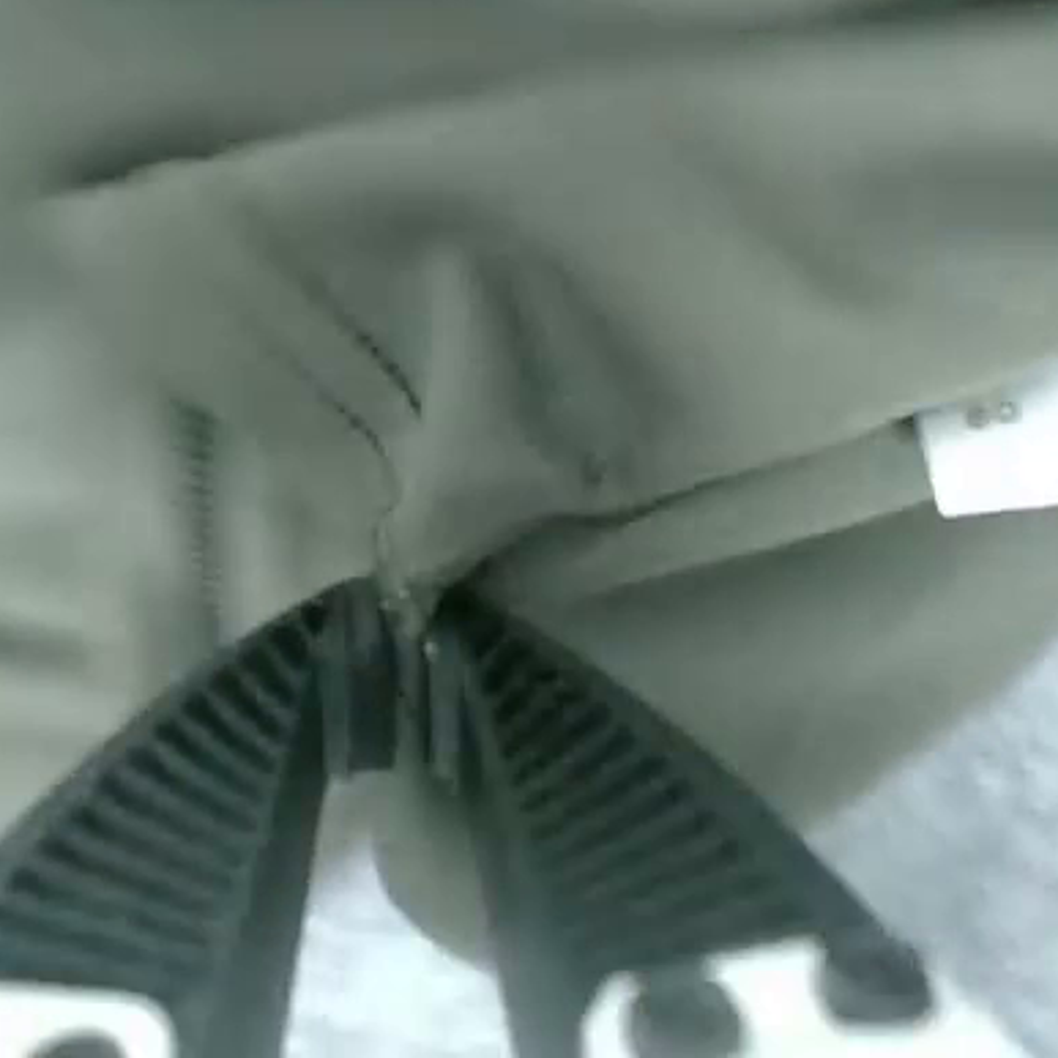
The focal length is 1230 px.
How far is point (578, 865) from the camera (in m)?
0.09
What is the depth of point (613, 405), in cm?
15.1
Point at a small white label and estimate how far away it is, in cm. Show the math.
Pixel: (1032, 444)
Endpoints: (1010, 386), (1027, 508)
Size in pixels = sqrt((1027 - 1010)^2 + (508 - 386)^2) = 123 px
Actual size: about 1.5 cm
Distance from the camera = focal length * actual size / size in pixels = 1230 * 1.5 / 123 = 15.0 cm
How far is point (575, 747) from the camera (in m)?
0.10
